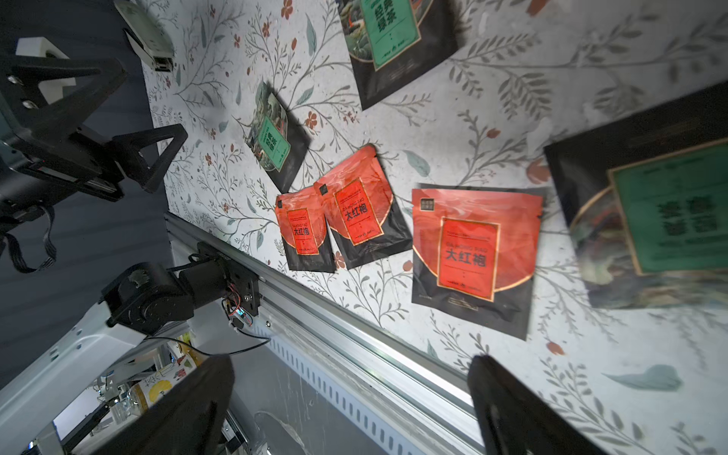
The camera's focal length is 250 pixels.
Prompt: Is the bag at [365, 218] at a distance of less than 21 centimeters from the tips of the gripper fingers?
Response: yes

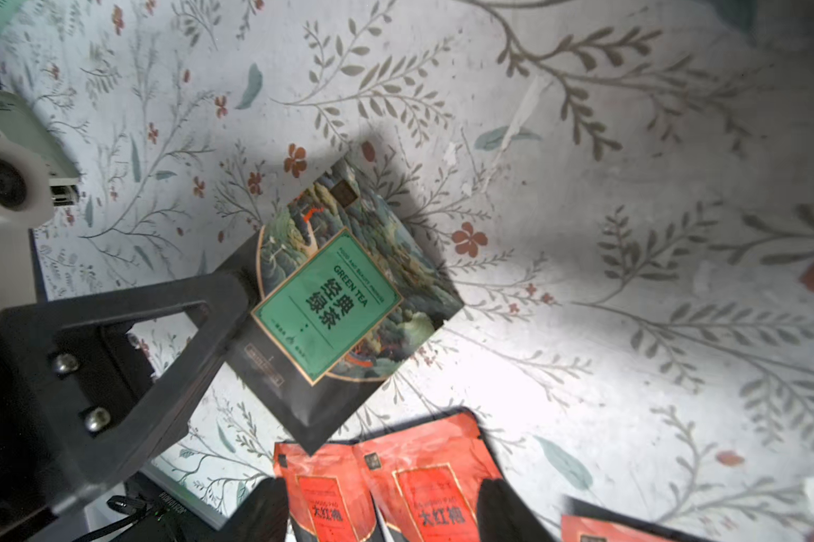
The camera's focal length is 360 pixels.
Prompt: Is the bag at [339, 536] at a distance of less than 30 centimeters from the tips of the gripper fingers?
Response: yes

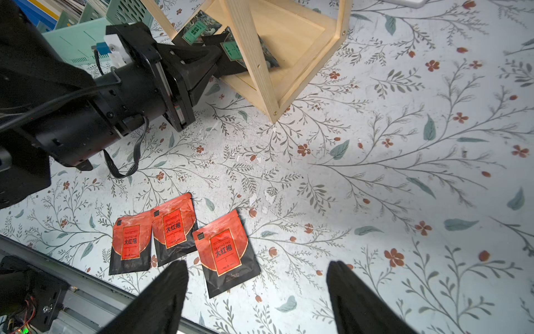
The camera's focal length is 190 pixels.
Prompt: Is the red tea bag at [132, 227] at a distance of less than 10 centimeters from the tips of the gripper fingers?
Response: no

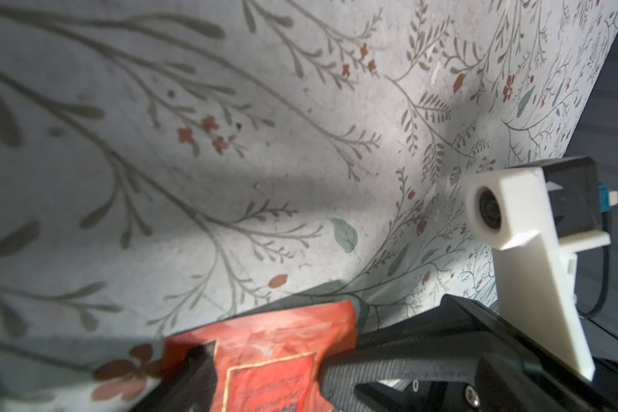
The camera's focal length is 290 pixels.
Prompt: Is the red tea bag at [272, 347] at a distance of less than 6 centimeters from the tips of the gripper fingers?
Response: yes

